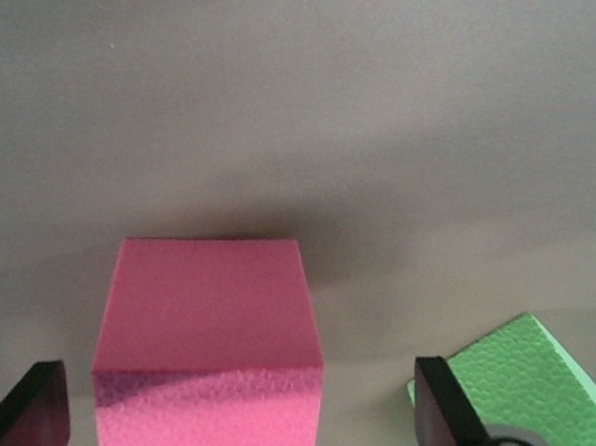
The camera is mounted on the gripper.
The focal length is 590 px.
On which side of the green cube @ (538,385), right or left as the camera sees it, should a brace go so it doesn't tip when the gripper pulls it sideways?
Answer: Left.
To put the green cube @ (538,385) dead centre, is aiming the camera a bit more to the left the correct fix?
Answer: No.
